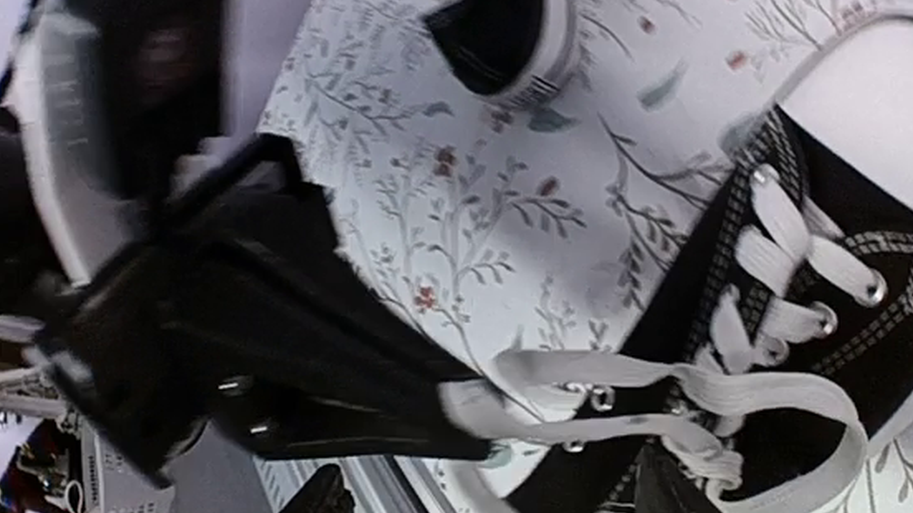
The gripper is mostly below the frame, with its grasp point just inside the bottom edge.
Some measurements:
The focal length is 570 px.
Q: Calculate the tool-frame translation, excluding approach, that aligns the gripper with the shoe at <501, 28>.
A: Right: 0.2 in, then up: 2.1 in
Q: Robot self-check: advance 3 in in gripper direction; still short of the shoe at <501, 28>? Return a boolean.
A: True
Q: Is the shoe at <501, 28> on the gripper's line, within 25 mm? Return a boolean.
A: False
